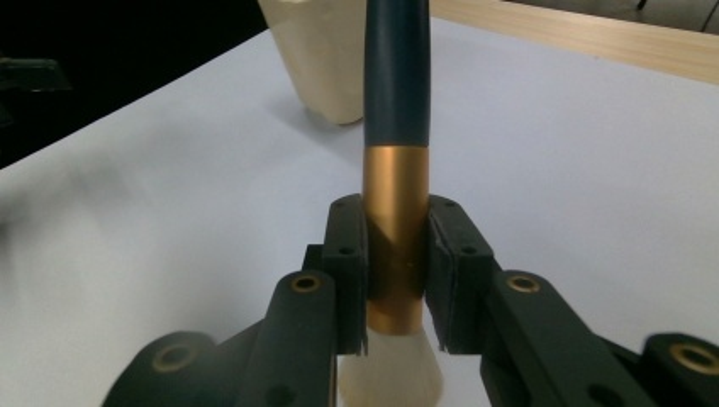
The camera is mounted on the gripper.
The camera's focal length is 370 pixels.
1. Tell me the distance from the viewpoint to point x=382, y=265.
Around 8.5 cm.
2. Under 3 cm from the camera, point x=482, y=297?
Nope.
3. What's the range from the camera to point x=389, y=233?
Around 8.0 cm.
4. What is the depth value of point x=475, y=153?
Around 25.9 cm.
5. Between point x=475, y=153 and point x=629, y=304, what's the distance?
Around 12.8 cm.
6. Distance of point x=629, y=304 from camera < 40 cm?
Yep.
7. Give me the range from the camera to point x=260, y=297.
Around 22.3 cm.
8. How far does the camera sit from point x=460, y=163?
Around 25.6 cm.
